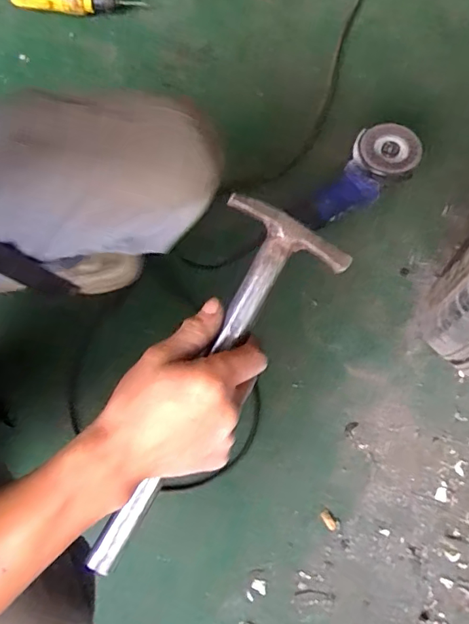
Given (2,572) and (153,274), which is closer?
(2,572)

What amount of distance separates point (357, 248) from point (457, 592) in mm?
511

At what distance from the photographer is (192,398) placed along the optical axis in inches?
12.42

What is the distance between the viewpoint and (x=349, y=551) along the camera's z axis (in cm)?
64.4

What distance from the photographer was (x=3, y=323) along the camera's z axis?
30.44 inches

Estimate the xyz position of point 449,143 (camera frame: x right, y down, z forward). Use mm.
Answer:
(404, -317, 927)

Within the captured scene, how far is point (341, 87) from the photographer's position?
3.180 feet

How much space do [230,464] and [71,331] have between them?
0.327 metres

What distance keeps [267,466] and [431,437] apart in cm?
23.9

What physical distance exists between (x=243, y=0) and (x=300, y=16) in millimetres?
145

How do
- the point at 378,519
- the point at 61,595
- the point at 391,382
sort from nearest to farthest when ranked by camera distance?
the point at 61,595, the point at 378,519, the point at 391,382

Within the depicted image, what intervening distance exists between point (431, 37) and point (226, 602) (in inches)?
43.03

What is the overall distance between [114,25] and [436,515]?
1134mm

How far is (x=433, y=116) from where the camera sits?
0.953 meters

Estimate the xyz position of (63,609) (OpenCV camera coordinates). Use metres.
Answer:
(-0.133, 0.233, 0.385)

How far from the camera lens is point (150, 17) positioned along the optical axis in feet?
3.581

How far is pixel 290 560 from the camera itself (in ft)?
2.101

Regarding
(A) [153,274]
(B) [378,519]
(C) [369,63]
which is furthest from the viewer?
(C) [369,63]

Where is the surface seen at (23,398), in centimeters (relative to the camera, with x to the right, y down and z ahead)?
(-30.1, 12.3, 70.4)

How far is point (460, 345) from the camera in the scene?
48.7 cm

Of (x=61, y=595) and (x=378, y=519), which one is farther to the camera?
(x=378, y=519)

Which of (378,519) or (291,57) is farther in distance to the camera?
(291,57)

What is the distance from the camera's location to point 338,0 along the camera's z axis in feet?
3.601
